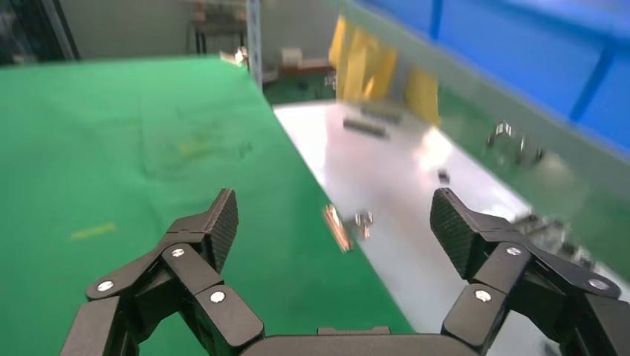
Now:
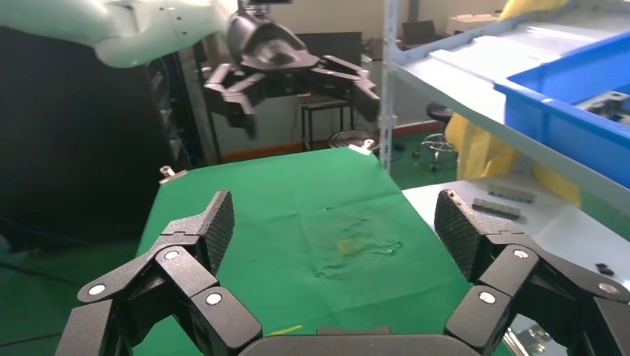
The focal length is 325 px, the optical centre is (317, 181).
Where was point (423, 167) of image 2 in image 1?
hidden
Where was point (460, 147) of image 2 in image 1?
[338, 64]
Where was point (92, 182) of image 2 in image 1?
out of view
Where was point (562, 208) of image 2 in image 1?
[422, 128]
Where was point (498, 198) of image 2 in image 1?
[369, 118]
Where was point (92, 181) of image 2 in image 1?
out of view
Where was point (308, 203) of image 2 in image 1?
[156, 107]
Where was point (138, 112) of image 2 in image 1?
out of view
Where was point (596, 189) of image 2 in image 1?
[393, 42]
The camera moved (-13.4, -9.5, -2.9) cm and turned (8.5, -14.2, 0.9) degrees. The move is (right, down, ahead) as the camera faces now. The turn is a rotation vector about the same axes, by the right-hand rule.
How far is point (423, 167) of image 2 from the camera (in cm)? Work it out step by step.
Same point in image 1: hidden, so can't triangulate
Estimated depth ≈ 228.0 cm
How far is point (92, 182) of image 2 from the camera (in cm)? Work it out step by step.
Same point in image 1: out of view, so can't triangulate
Estimated depth ≈ 166.5 cm
